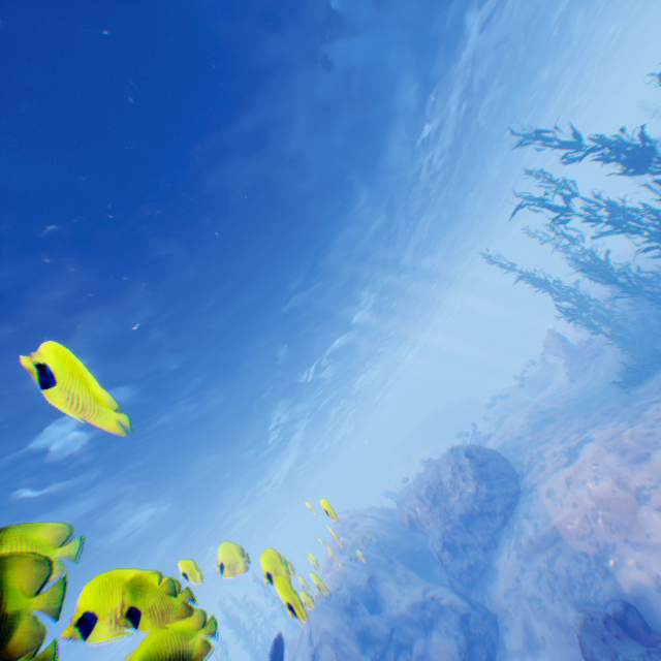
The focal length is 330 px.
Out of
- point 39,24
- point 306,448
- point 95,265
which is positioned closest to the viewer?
point 39,24

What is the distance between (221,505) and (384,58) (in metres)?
28.4

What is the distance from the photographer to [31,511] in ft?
36.3

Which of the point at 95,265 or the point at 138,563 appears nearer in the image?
the point at 95,265

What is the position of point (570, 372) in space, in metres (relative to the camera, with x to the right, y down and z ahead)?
(15.50, 2.70, 21.33)

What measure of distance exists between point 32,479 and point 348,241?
48.0ft

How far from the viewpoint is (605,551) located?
7.96 m

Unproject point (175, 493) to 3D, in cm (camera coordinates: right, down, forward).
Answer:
(-855, 894, 1817)

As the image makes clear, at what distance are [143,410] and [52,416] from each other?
9.71ft

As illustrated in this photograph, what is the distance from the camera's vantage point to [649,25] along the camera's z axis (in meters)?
35.4

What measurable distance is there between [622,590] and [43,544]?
10809 mm

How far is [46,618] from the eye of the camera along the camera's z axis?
15977mm

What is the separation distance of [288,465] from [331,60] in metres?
32.3

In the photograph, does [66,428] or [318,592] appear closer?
[66,428]

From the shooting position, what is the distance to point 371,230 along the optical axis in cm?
1692

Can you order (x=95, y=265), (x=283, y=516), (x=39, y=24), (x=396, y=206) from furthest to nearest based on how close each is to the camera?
(x=283, y=516), (x=396, y=206), (x=95, y=265), (x=39, y=24)

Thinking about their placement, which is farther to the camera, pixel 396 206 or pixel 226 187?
pixel 396 206

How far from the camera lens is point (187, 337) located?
11.6m

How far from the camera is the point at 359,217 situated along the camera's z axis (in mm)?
15344

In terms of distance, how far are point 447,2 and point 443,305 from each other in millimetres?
35177

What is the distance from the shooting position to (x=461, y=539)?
41.0 feet

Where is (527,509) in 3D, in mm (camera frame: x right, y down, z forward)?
(6553, 5968, 11008)

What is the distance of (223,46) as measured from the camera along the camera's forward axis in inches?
281
